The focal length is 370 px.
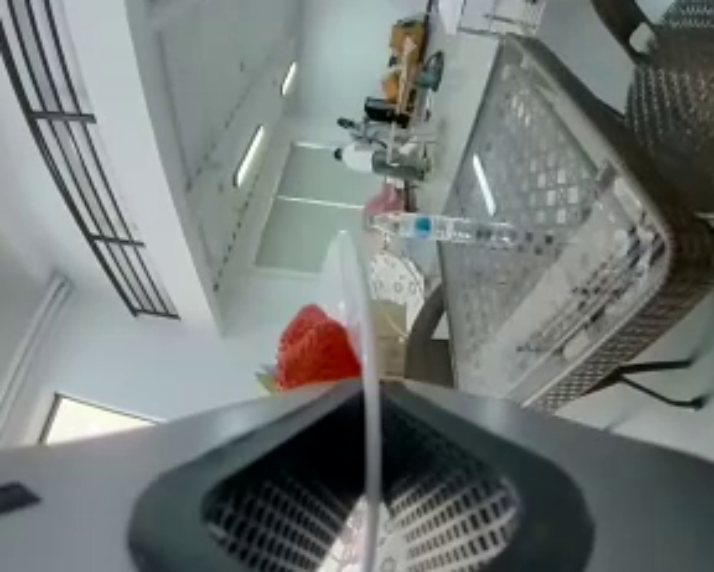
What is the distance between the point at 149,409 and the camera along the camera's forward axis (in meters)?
3.978

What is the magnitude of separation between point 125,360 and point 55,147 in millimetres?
2630

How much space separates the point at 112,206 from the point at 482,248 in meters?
3.368

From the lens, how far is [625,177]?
0.304 m

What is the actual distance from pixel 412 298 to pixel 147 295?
343.4 cm

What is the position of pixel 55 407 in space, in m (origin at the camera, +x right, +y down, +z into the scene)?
(-3.469, 1.589, 3.842)

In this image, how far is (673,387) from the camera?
797 mm

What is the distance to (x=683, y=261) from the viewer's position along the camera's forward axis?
253 mm

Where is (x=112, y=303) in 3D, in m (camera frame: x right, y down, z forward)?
(-3.127, 0.346, 4.499)

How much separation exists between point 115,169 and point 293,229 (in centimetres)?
341.6

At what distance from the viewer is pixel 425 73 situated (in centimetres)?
448.9

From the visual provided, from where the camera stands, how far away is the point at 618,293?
330mm

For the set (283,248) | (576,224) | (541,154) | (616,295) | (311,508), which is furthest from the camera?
(283,248)

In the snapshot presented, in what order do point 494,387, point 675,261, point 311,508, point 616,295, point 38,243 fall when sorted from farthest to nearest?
1. point 38,243
2. point 494,387
3. point 616,295
4. point 675,261
5. point 311,508

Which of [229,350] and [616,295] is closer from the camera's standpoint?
[616,295]

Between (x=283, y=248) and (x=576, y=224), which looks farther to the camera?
(x=283, y=248)

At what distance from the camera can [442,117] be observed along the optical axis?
14.214ft

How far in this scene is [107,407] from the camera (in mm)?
3890

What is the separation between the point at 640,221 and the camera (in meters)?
0.295

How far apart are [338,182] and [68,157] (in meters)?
4.438

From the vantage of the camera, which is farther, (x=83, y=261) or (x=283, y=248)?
(x=283, y=248)

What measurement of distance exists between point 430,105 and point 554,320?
537.5cm

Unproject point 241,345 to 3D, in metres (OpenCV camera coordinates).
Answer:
(-1.391, 0.750, 4.601)
